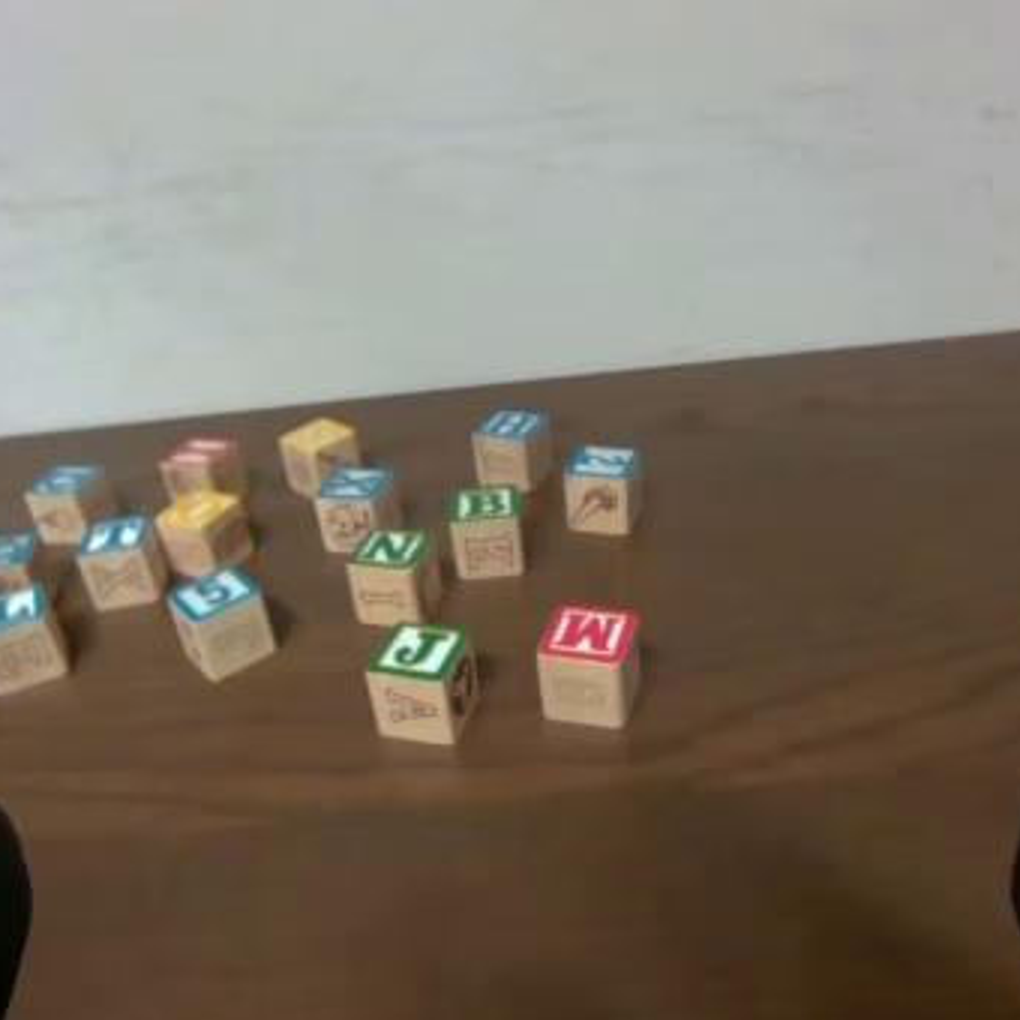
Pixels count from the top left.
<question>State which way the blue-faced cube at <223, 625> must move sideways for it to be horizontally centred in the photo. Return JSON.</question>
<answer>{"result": "right"}</answer>
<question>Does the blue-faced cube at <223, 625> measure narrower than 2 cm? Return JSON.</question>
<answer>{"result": false}</answer>
